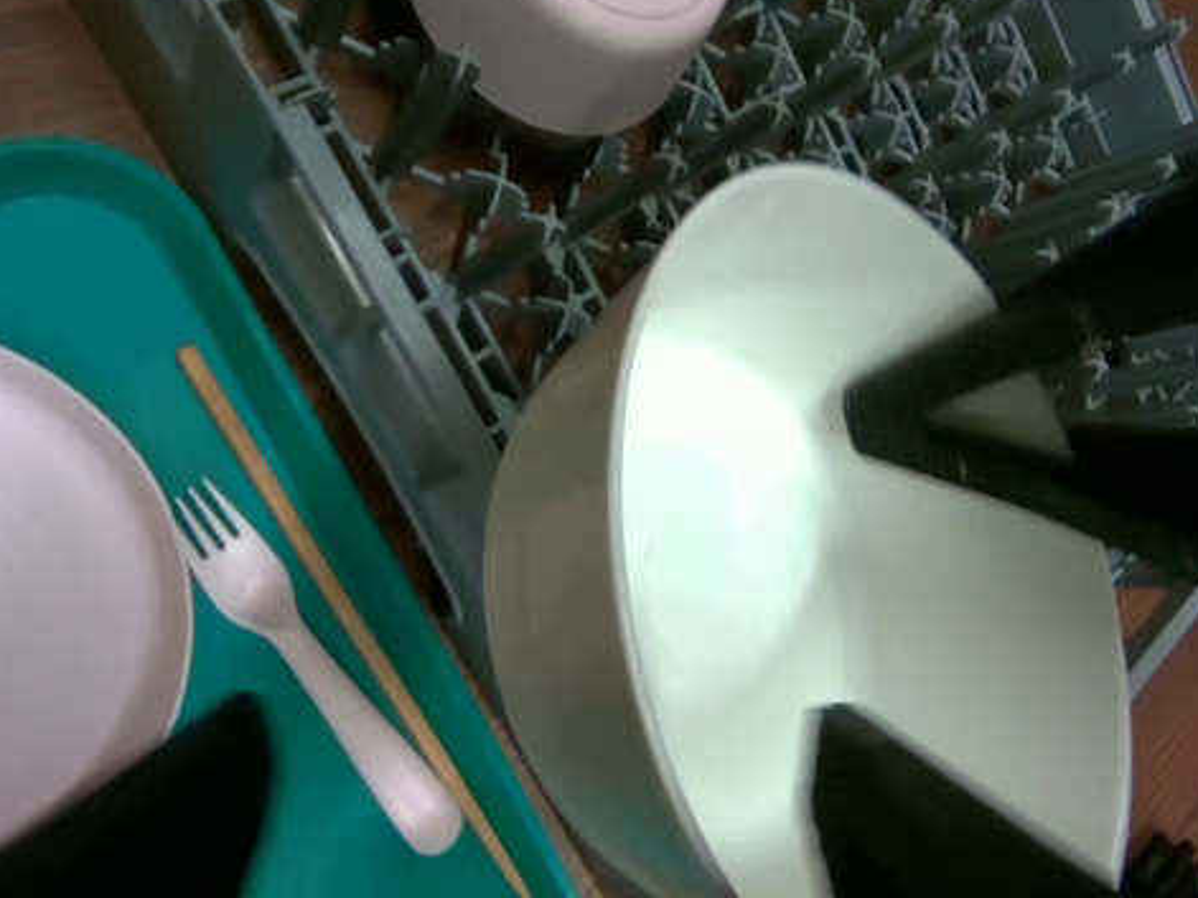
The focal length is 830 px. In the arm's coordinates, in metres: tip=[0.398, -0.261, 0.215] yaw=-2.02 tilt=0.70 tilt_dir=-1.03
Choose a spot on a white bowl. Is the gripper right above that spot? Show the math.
White bowl: at (810, 604)
Spot straight below the gripper: (282, 603)
Error right in the picture ≈ 0.088 m
Error up in the picture ≈ 0.009 m
Picture right, in the arm's axes = (cos(yaw), sin(yaw)) = (cos(-2.02), sin(-2.02)) = (-0.434, -0.901)
Picture up, in the arm's axes = (-sin(yaw), cos(yaw)) = (0.901, -0.434)
Move = error right × picture right + error up × picture up = 0.088 × (-0.434, -0.901) + 0.009 × (0.901, -0.434) = (-0.030, -0.083) m
New position = tip + move = (0.398, -0.261) + (-0.030, -0.083) = (0.368, -0.344) m
Length of the move = √((-0.030)² + (-0.083)²) = 0.088 m
Lined up (within 0.02 m)? 0.088 ≥ 0.02, so no
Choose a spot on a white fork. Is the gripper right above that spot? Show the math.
White fork: at (232, 563)
Spot straight below the gripper: (282, 603)
Error right in the picture ≈ -0.016 m
Error up in the picture ≈ 0.013 m
Picture right, in the arm's axes = (cos(yaw), sin(yaw)) = (cos(-2.02), sin(-2.02)) = (-0.434, -0.901)
Picture up, in the arm's axes = (-sin(yaw), cos(yaw)) = (0.901, -0.434)
Move = error right × picture right + error up × picture up = -0.016 × (-0.434, -0.901) + 0.013 × (0.901, -0.434) = (0.019, 0.009) m
New position = tip + move = (0.398, -0.261) + (0.019, 0.009) = (0.417, -0.252) m
Length of the move = √(0.019² + 0.009²) = 0.021 m
Lined up (within 0.02 m)? 0.021 ≥ 0.02, so no
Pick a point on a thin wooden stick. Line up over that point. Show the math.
Thin wooden stick: at (194, 365)
Spot straight below the gripper: (282, 603)
Error right in the picture ≈ -0.032 m
Error up in the picture ≈ 0.079 m
Picture right, in the arm's axes = (cos(yaw), sin(yaw)) = (cos(-2.02), sin(-2.02)) = (-0.434, -0.901)
Picture up, in the arm's axes = (-sin(yaw), cos(yaw)) = (0.901, -0.434)
Move = error right × picture right + error up × picture up = -0.032 × (-0.434, -0.901) + 0.079 × (0.901, -0.434) = (0.085, -0.005) m
New position = tip + move = (0.398, -0.261) + (0.085, -0.005) = (0.483, -0.266) m
Length of the move = √(0.085² + (-0.005)²) = 0.085 m
Lined up to begin with (within 0.02 m)? 0.085 ≥ 0.02, so no
